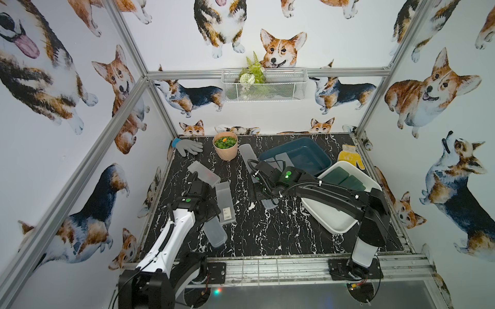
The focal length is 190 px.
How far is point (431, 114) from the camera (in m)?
0.765
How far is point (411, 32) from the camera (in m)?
0.808
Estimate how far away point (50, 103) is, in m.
0.508
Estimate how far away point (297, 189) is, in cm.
53.5
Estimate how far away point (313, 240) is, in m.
0.832
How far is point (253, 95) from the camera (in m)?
0.906
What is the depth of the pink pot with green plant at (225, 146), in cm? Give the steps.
Endpoints: (225, 131), (225, 160)
Physical size ≈ 16.3 cm
Size in the image = 160 − 131 = 29 px
Distance from the camera = focal length × physical size / size in the image = 190 × 16.3 / 29 = 106.8 cm
